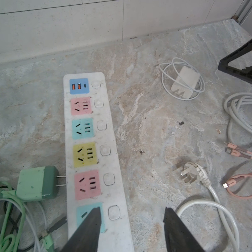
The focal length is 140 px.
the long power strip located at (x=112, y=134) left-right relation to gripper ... Left.
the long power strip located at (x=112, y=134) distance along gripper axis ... 14.8 centimeters.
